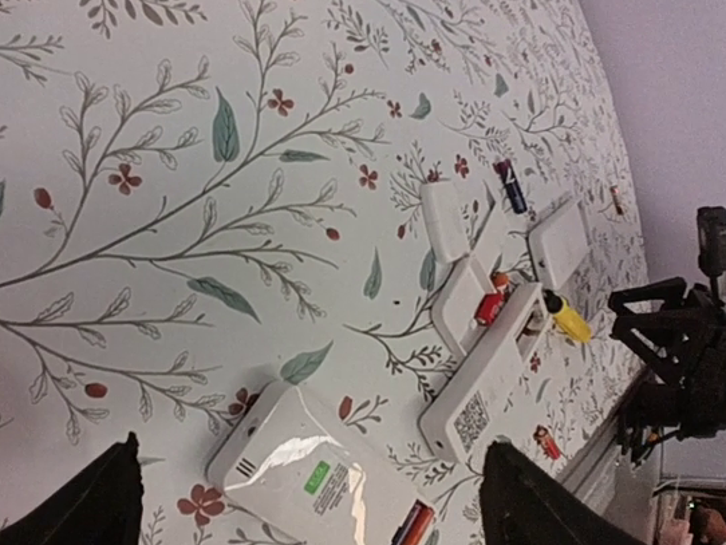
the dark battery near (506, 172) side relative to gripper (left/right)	right
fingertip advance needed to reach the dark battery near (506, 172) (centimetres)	25.5
